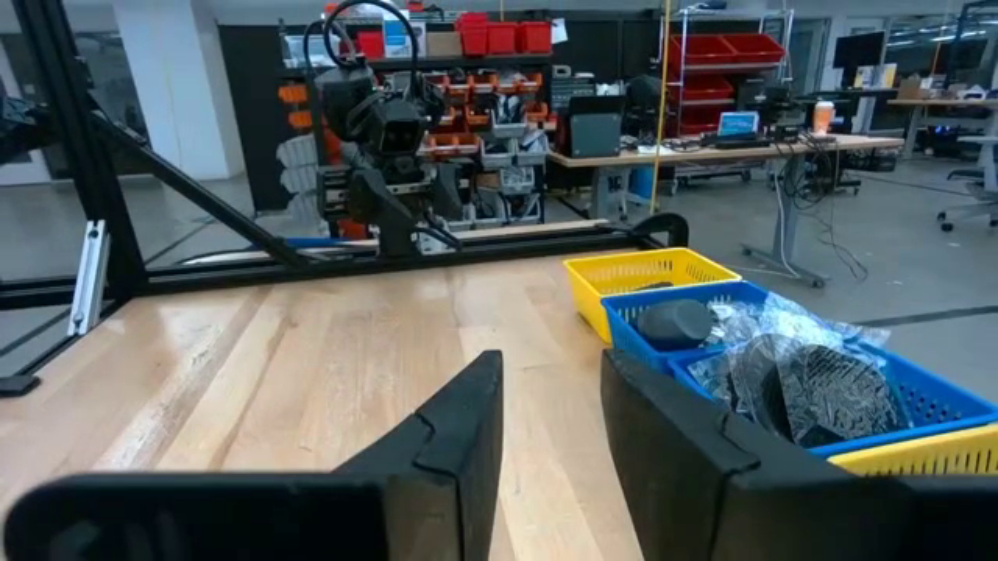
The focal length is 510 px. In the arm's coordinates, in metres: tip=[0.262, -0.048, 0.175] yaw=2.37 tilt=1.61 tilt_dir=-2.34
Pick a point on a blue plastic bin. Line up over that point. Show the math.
Blue plastic bin: at (947, 410)
Going straight down, the gripper lands: below the picture
Gap right in the picture ≈ 0.258 m
Gap up in the picture ≈ 0.170 m
Picture right, in the arm's axes = (cos(yaw), sin(yaw)) = (cos(2.37), sin(2.37)) = (-0.717, 0.697)
Picture up, in the arm's axes = (-sin(yaw), cos(yaw)) = (-0.697, -0.717)
Move = gap right * picture right + gap up * picture up = 0.258 * (-0.717, 0.697) + 0.170 * (-0.697, -0.717) = (-0.303, 0.058) m
Goal = tip + move = (0.262, -0.048) + (-0.303, 0.058) = (-0.041, 0.010) m
Length of the move = sqrt((-0.303)^2 + 0.058^2) = 0.309 m
Lined up before moving (within 0.02 m)? 0.309 >= 0.02, so no
